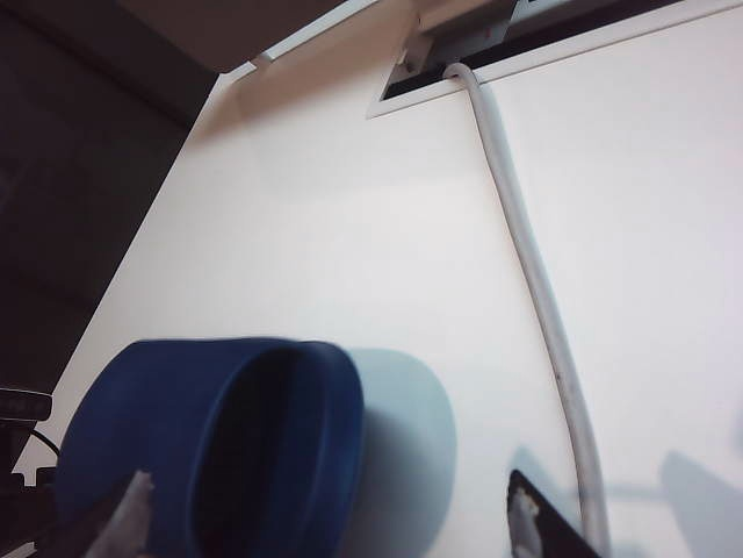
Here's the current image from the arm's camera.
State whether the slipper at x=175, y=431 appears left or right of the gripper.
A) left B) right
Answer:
A
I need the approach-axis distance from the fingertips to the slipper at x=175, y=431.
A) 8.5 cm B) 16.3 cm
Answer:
A
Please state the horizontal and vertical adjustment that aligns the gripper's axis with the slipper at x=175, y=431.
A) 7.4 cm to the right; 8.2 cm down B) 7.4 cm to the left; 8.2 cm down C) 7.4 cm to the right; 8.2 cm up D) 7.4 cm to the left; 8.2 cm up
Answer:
B
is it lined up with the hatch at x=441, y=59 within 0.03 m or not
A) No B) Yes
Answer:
A
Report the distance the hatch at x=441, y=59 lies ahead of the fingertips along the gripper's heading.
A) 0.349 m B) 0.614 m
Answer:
A
